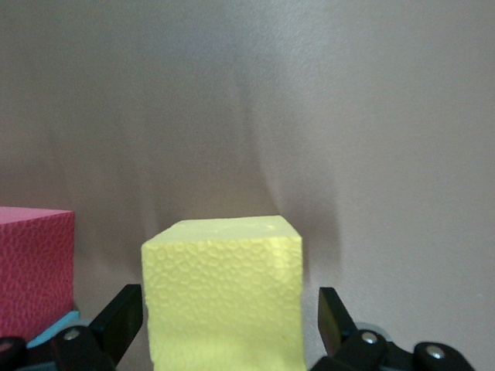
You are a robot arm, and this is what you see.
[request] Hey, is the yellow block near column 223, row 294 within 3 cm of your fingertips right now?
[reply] No
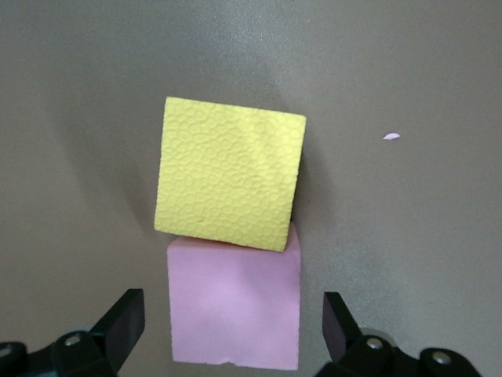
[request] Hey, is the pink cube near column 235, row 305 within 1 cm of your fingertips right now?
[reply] No
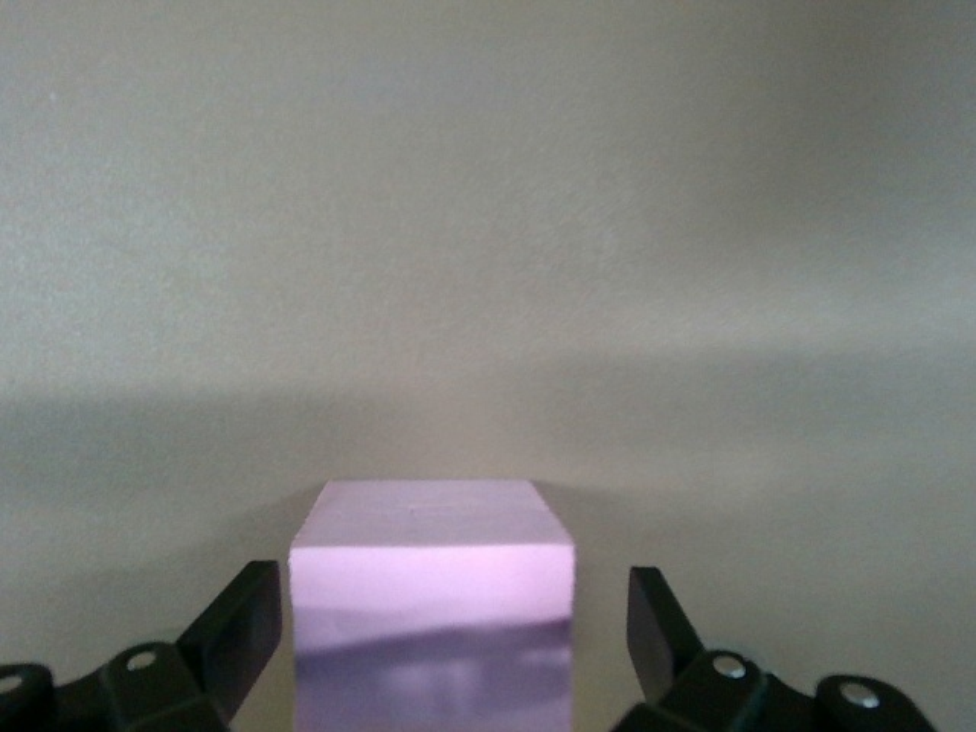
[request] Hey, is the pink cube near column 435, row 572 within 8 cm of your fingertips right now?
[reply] Yes
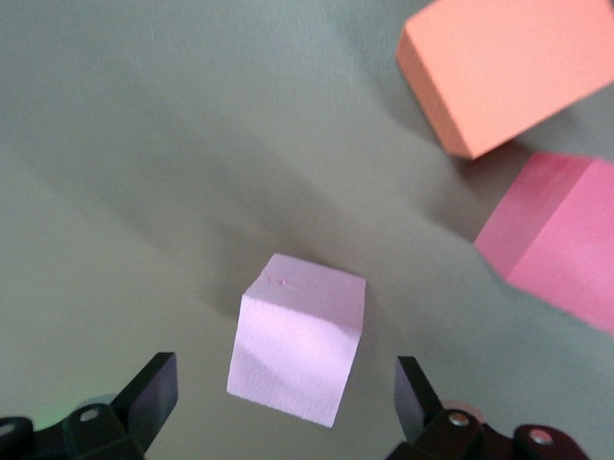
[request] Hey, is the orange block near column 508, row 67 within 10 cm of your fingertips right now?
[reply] No
